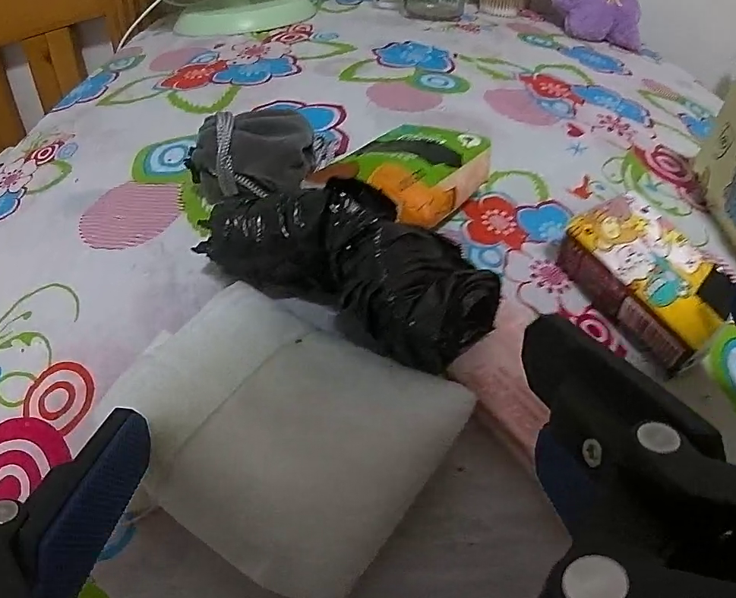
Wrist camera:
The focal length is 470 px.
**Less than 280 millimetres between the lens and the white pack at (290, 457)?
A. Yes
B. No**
A.

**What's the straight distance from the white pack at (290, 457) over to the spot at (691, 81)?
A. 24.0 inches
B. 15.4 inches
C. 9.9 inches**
A.

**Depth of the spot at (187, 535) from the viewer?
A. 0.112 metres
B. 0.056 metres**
A.

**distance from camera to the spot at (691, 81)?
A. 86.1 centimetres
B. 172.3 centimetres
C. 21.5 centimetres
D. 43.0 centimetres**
D.

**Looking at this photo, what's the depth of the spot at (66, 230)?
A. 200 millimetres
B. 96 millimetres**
A.

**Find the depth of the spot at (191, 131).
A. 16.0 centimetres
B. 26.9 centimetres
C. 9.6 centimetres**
B.

